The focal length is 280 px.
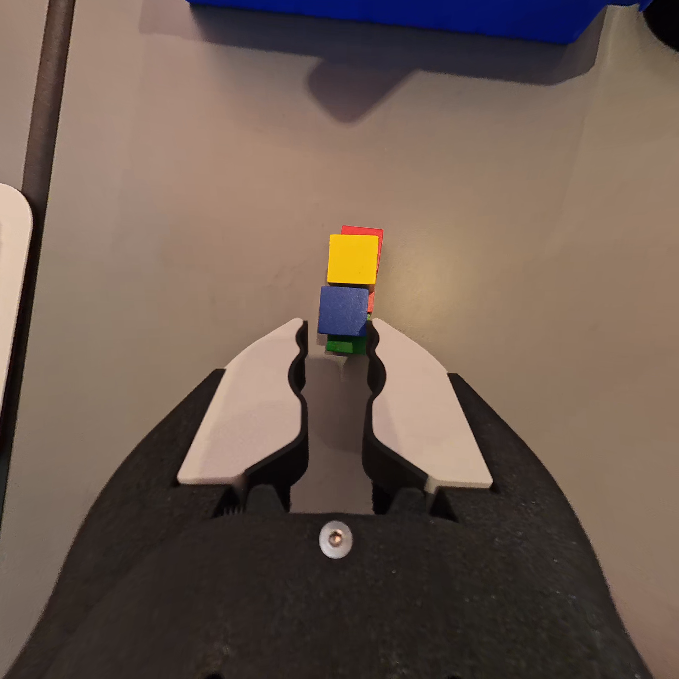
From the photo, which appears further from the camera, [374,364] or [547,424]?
[547,424]

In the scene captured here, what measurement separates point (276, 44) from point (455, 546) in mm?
293

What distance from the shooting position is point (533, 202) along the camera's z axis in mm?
185

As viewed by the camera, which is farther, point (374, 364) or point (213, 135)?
point (213, 135)

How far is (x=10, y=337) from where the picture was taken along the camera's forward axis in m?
0.217

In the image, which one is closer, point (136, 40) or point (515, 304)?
point (515, 304)

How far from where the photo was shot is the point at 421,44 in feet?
0.626

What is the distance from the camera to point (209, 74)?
0.672 ft

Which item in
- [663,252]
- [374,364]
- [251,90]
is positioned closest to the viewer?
[374,364]

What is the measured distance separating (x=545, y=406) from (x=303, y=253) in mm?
191

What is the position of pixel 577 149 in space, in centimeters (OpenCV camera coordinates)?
(15.2, -12.2, 18.2)

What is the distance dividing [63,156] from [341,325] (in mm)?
257

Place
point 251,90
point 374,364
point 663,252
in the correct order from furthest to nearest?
point 251,90 → point 663,252 → point 374,364

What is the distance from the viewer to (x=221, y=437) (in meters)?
0.071

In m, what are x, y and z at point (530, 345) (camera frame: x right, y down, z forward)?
(0.125, 0.004, 0.186)

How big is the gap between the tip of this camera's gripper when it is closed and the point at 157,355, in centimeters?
15.0

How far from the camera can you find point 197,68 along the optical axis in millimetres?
205

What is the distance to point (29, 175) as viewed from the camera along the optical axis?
21.9 cm

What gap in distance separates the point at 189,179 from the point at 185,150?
21 mm

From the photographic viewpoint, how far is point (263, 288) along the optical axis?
203 mm

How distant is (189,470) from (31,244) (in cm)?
27.7

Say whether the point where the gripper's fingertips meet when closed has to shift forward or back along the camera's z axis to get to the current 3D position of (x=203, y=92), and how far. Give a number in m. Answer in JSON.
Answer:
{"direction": "forward", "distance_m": 0.061}

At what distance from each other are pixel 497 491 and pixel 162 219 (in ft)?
0.825

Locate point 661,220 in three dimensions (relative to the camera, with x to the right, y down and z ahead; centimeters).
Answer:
(20.1, -7.4, 17.8)

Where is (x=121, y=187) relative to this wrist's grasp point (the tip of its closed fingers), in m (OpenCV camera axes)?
(-0.161, -0.105, 0.067)

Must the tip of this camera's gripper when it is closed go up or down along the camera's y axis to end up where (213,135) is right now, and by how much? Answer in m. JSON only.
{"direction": "up", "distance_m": 0.139}

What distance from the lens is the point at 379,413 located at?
0.079 m
